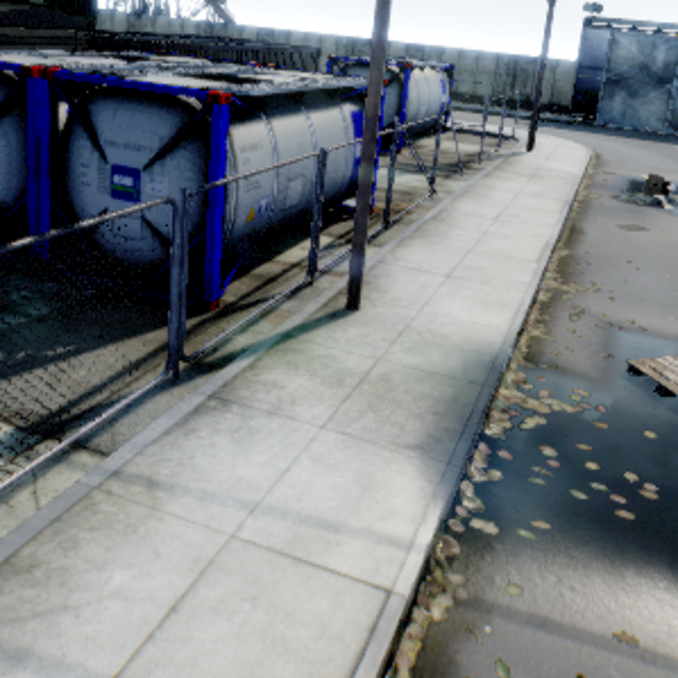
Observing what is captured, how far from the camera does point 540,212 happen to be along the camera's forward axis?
58.5 ft

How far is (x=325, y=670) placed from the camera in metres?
5.14

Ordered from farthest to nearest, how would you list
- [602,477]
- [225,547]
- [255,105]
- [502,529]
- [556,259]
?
[556,259] → [255,105] → [602,477] → [502,529] → [225,547]

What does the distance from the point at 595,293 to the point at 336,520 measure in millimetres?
8390

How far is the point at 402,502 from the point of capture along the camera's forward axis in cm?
677

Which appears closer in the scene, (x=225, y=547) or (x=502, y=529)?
(x=225, y=547)

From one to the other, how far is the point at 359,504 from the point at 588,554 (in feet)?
6.69

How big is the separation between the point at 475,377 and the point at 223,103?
4.74 metres

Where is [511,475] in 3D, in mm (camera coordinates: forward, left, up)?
(7648, -1765, -1319)

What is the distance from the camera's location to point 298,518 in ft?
21.2

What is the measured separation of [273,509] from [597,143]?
31670mm

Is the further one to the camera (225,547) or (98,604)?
(225,547)

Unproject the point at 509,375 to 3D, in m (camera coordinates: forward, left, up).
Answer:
(9.61, -2.24, -0.41)

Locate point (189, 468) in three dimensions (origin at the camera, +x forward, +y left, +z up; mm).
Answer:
(6973, 1344, -1110)

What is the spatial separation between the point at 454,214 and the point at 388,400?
9.39 metres

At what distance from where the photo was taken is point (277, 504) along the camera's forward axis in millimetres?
6607

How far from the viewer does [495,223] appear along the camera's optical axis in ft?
53.7

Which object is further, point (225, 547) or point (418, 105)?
point (418, 105)

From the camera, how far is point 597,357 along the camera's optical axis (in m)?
10.5

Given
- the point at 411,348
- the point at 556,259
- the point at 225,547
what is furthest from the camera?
the point at 556,259

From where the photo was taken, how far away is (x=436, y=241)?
14.5 m

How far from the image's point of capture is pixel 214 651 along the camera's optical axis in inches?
205

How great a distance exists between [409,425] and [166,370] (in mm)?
2687
